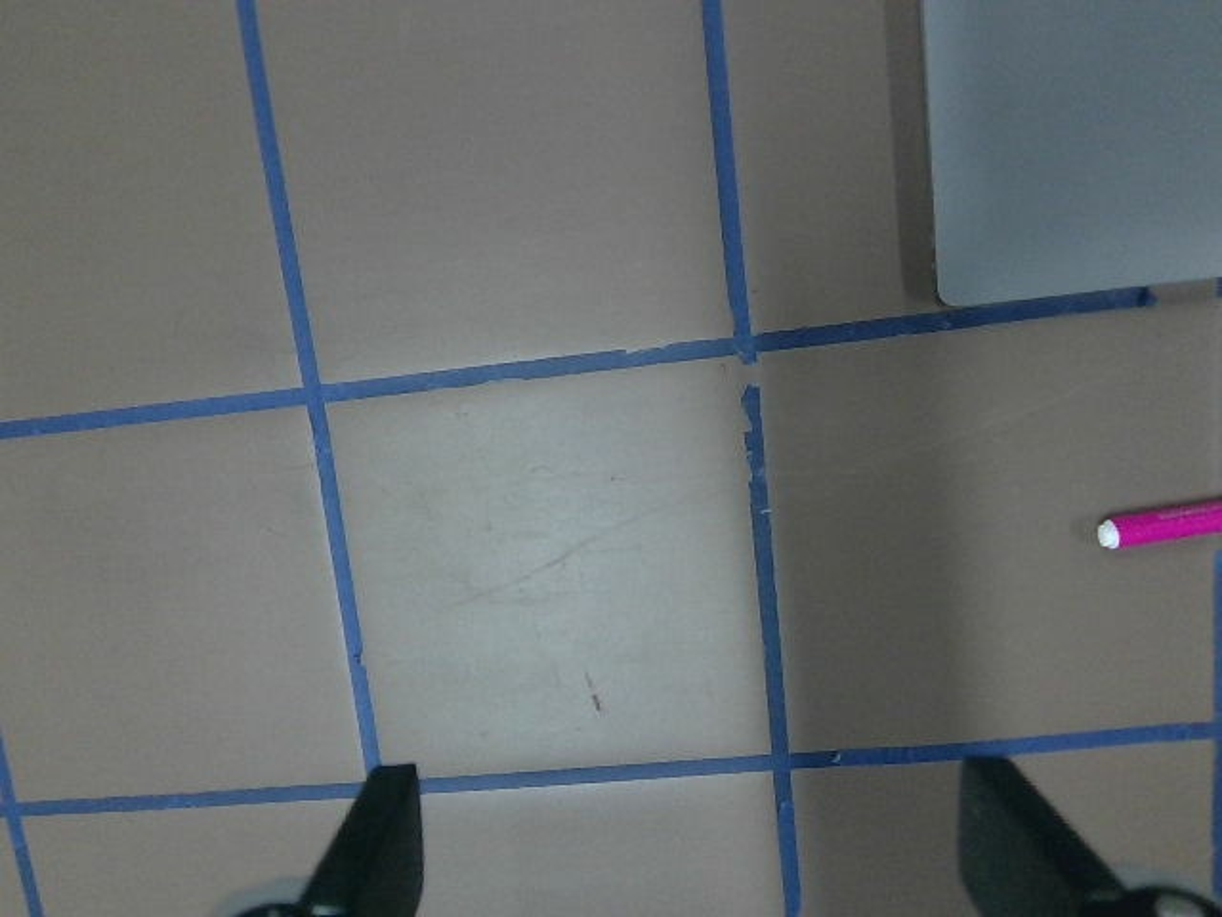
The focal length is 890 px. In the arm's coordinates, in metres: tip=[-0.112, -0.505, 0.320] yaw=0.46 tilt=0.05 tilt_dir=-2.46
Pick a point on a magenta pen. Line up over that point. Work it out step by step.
Magenta pen: at (1173, 524)
Where the gripper would land: (675, 490)
Offset right in the image ≈ 0.257 m
Offset up in the image ≈ -0.018 m
Image right, in the arm's axes = (cos(yaw), sin(yaw)) = (cos(0.46), sin(0.46)) = (0.896, 0.444)
Image up, in the arm's axes = (-sin(yaw), cos(yaw)) = (-0.444, 0.896)
Move = offset right × image right + offset up × image up = 0.257 × (0.896, 0.444) + (-0.018) × (-0.444, 0.896) = (0.238, 0.098) m
Goal = tip + move = (-0.112, -0.505) + (0.238, 0.098) = (0.126, -0.407) m
Distance to move = √(0.238² + 0.098²) = 0.257 m
Lined up before the move (within 0.02 m)? 0.257 ≥ 0.02, so no
